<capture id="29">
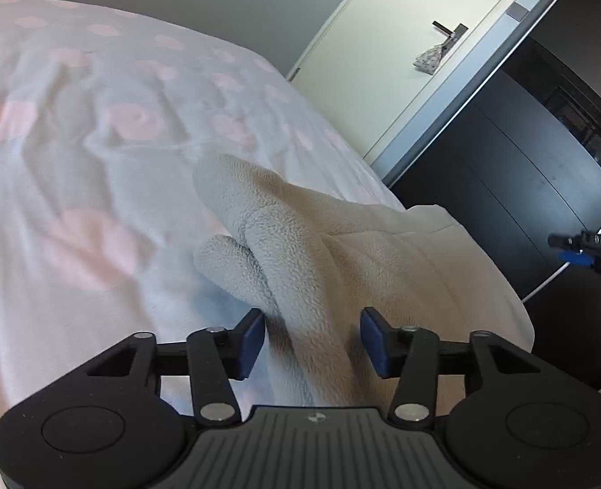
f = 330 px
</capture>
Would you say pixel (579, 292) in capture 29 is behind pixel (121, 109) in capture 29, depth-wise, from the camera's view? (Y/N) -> Y
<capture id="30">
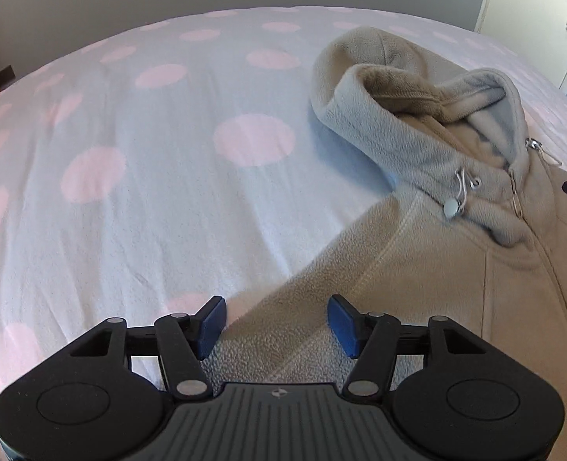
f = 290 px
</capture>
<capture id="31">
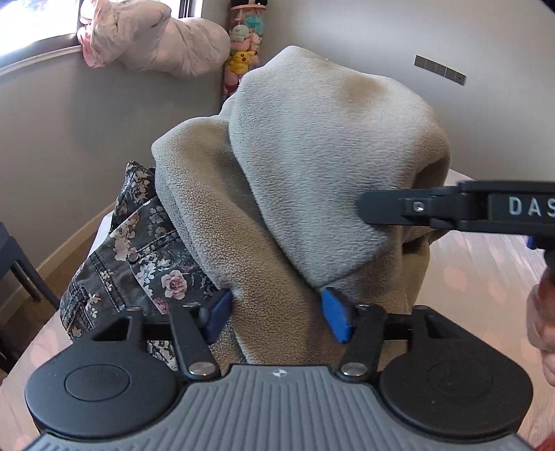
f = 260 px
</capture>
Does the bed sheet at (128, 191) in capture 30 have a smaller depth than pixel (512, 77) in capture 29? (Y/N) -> Y
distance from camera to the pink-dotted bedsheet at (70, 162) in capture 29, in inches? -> Around 8.8 inches
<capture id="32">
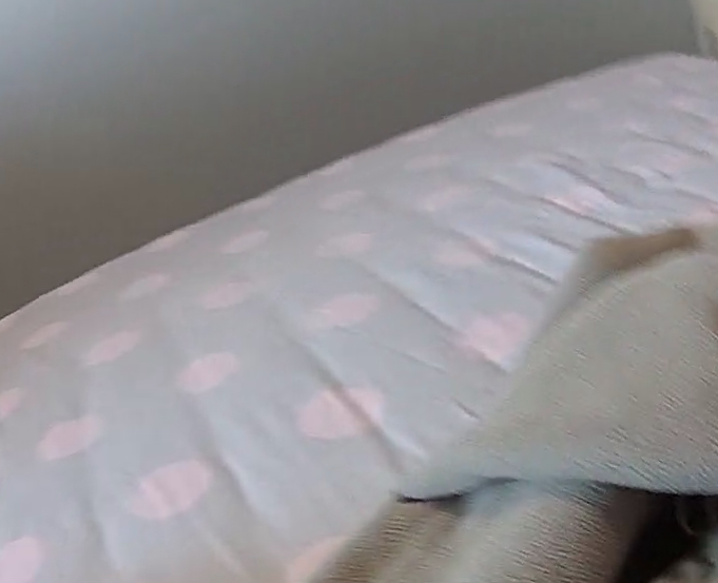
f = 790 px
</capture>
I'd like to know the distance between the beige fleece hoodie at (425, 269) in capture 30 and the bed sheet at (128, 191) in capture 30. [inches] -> Around 8.2 inches
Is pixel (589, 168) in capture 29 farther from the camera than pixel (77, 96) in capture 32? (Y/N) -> N
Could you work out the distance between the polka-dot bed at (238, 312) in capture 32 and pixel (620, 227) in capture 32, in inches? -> Around 16.0 inches
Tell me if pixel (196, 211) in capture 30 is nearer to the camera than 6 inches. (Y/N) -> N
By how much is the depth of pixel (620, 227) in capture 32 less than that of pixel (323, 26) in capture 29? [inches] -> 36.2 inches
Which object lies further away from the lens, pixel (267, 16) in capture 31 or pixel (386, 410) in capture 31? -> Pixel (267, 16) in capture 31
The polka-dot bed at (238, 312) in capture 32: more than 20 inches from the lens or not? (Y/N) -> Y
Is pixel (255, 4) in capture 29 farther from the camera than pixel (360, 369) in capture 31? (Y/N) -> Y
